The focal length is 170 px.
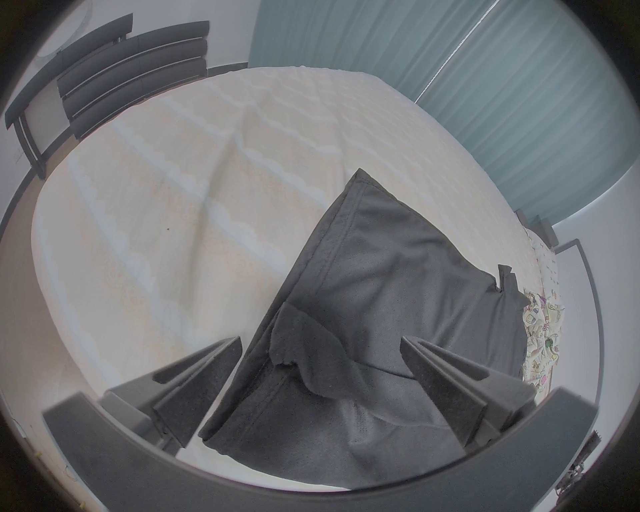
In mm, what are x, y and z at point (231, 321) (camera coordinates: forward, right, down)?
(103, -58, 43)

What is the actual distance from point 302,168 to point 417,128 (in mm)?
522

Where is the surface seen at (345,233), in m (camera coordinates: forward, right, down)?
(0.152, 0.024, -0.020)

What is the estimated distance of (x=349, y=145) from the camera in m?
0.228

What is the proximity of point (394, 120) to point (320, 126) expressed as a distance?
30.2 centimetres

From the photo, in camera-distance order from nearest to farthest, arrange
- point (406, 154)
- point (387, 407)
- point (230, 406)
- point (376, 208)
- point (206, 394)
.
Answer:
1. point (206, 394)
2. point (230, 406)
3. point (387, 407)
4. point (376, 208)
5. point (406, 154)

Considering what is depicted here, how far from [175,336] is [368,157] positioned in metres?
0.295

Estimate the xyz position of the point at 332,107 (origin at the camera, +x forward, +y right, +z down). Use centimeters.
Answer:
(26.8, 2.5, -28.4)

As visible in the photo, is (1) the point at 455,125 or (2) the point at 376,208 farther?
(1) the point at 455,125

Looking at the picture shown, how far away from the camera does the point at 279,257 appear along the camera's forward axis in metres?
0.131

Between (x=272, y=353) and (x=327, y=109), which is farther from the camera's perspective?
(x=327, y=109)

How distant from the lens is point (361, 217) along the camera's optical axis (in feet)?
0.542

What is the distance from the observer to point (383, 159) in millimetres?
243

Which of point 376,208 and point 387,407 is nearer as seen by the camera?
point 387,407

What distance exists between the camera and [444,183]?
0.312 metres

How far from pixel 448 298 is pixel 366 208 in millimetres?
141

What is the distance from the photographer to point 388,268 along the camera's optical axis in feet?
0.508

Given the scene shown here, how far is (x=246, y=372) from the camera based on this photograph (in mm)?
90

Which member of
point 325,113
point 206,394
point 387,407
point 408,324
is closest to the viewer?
point 206,394

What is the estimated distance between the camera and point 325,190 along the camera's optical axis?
0.563 ft

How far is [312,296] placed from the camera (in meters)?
0.123

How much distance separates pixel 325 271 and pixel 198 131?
0.713 feet

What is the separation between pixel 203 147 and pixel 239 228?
0.113 meters
